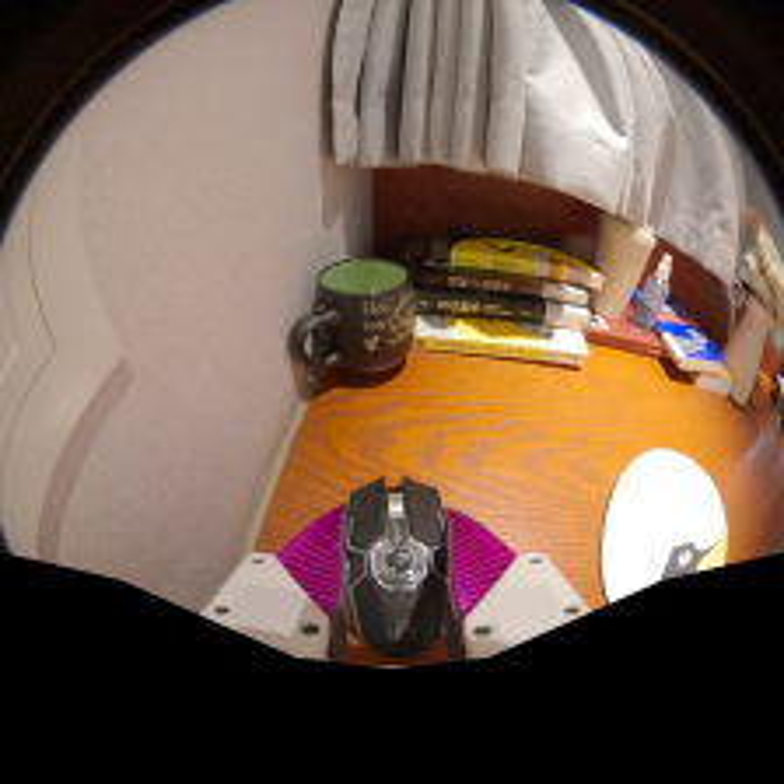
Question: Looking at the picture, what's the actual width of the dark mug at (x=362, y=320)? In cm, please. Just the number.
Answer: 8.2

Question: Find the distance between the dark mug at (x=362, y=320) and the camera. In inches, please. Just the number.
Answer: 9.4

